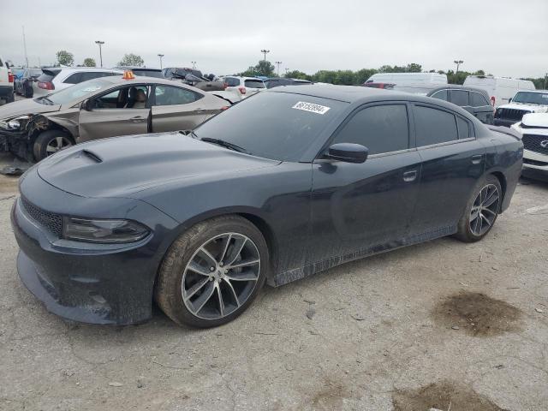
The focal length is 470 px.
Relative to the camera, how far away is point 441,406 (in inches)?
99.6

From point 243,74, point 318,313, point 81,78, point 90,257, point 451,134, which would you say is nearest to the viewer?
point 90,257

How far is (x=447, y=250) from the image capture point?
4.78 meters

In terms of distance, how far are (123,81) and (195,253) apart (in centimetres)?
538

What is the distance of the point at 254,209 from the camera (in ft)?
9.96

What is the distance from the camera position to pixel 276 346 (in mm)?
2949

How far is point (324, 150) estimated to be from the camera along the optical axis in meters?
3.47

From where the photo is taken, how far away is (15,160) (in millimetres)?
7328

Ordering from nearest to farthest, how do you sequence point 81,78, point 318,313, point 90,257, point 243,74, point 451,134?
point 90,257 < point 318,313 < point 451,134 < point 81,78 < point 243,74

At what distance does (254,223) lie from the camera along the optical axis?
317cm

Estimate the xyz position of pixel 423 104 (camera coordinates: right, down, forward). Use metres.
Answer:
(1.35, -0.91, 4.28)

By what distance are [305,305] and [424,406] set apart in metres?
1.16

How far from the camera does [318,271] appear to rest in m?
3.54

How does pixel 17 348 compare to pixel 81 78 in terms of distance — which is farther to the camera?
pixel 81 78

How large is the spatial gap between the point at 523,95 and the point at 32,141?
47.2 feet

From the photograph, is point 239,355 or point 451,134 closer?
point 239,355

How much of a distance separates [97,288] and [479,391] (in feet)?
7.26

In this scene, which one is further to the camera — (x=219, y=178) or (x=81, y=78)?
(x=81, y=78)

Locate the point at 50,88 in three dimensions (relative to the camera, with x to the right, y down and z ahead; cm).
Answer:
(-541, -284, 1151)

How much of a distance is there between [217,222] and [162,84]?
533 cm

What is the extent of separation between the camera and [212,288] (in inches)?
118

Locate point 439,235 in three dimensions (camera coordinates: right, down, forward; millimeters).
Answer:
(1578, 281, 4516)

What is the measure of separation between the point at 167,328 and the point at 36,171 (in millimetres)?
1425
